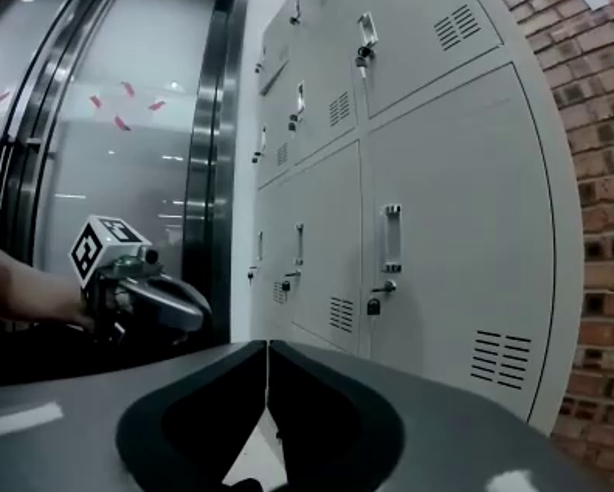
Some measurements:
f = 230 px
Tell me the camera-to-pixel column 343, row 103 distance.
19.1 inches
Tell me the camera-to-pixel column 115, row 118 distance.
30.9 inches
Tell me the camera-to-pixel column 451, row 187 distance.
11.6 inches
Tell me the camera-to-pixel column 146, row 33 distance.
33.1 inches
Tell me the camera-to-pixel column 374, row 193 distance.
16.4 inches
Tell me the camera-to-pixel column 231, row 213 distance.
35.0 inches
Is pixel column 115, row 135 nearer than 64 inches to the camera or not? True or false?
true
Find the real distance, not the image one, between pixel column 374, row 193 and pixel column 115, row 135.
44.4 inches
